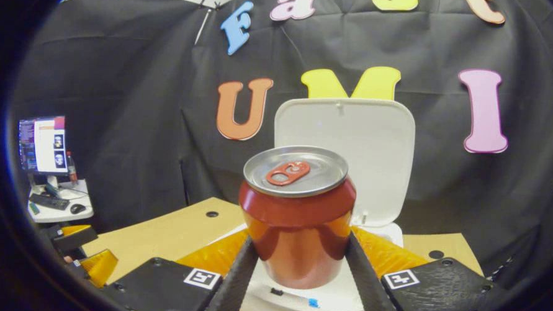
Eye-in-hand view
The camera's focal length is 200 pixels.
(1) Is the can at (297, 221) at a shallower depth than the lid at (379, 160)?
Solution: Yes.
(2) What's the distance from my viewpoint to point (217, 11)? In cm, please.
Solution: 93 cm.
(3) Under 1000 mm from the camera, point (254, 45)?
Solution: Yes.
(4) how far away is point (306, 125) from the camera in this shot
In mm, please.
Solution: 259 mm.
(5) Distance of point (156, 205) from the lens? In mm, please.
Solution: 991 mm.
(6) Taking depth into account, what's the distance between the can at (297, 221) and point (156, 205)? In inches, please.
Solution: 48 in.
